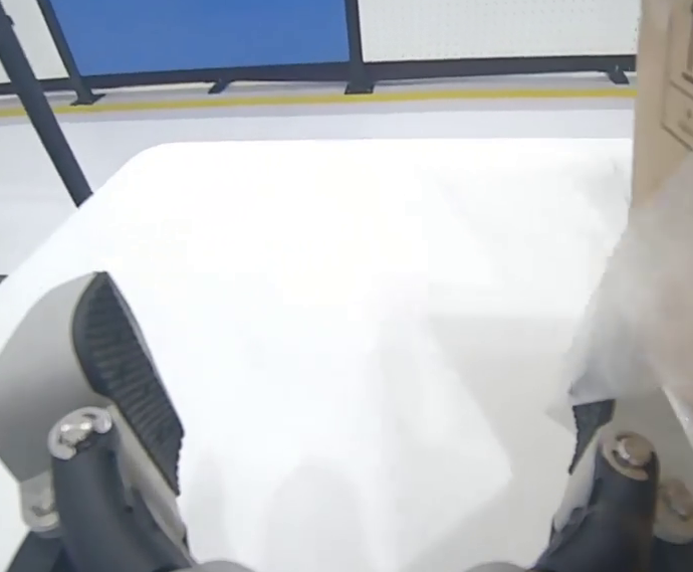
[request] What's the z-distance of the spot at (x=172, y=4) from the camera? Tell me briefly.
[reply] The estimated depth of the spot at (x=172, y=4) from the camera is 213.5 centimeters.
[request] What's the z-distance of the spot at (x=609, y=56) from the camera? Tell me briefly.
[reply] The estimated depth of the spot at (x=609, y=56) from the camera is 199.2 centimeters.
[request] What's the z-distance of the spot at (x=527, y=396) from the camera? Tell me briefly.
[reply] The estimated depth of the spot at (x=527, y=396) from the camera is 20.1 centimeters.
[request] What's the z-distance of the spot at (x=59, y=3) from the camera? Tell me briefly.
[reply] The estimated depth of the spot at (x=59, y=3) from the camera is 221.0 centimeters.
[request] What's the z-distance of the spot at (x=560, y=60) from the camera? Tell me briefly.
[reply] The estimated depth of the spot at (x=560, y=60) from the camera is 203.7 centimeters.
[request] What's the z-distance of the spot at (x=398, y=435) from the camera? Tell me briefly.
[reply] The estimated depth of the spot at (x=398, y=435) from the camera is 19.4 centimeters.
